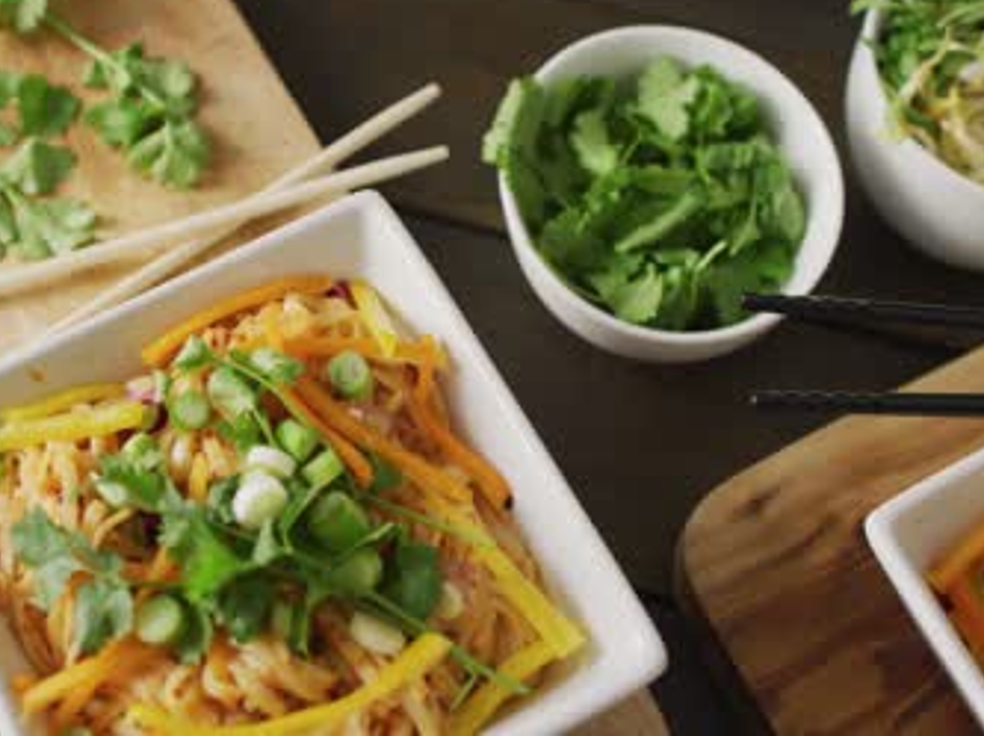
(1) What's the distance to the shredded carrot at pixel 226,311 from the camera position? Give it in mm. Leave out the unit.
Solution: 655
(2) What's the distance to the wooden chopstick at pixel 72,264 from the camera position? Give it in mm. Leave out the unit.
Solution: 709
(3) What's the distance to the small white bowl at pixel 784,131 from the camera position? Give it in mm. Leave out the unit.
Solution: 742
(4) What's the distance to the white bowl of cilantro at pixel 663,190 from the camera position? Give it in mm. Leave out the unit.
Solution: 727
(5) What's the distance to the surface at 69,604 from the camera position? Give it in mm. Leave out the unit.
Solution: 605
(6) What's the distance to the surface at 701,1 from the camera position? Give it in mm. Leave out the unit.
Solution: 817
